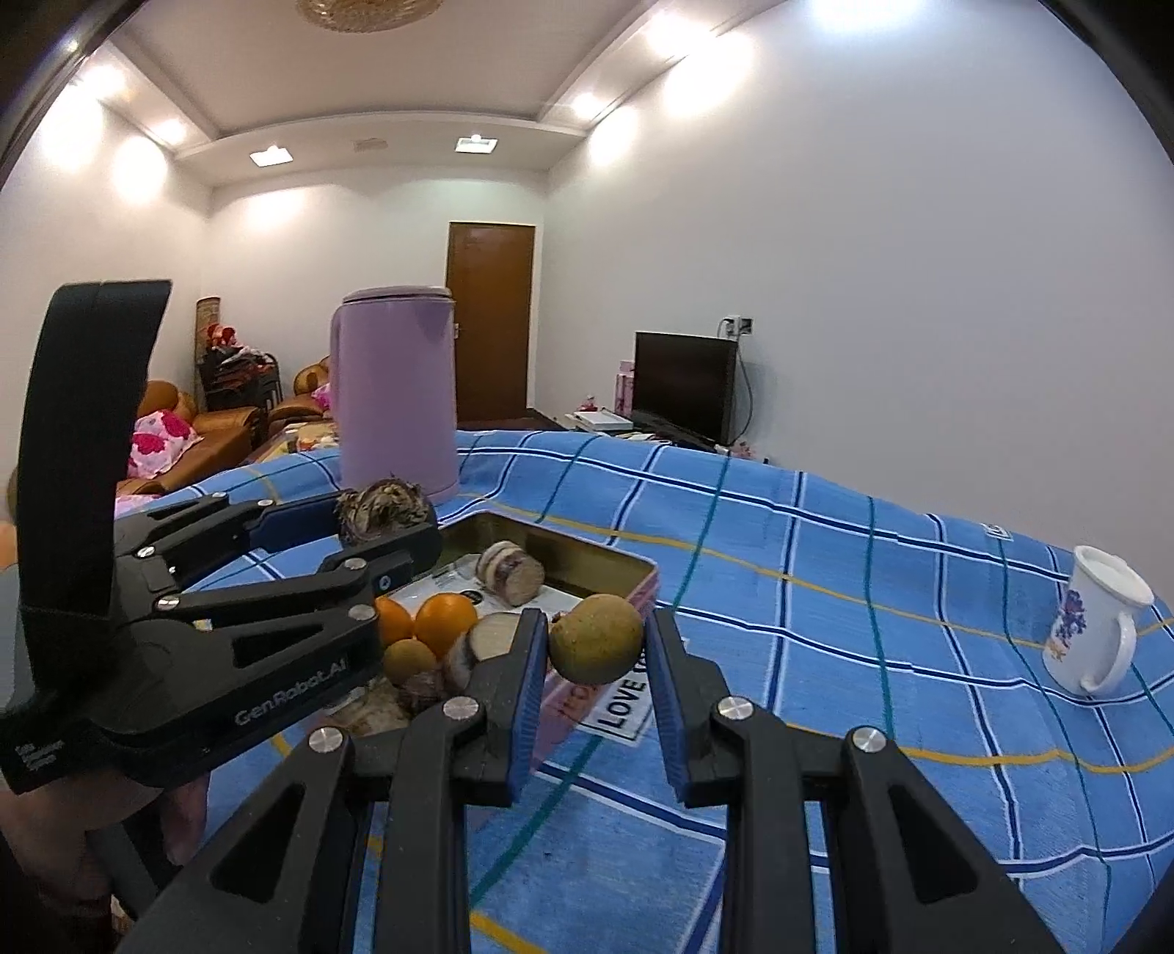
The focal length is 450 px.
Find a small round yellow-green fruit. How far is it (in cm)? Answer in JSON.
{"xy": [596, 641], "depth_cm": 11.3}
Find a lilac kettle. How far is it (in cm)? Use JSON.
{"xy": [393, 379], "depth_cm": 39.6}
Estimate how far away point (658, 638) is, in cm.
10.6
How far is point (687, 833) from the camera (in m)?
0.148
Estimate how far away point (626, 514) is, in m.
0.418
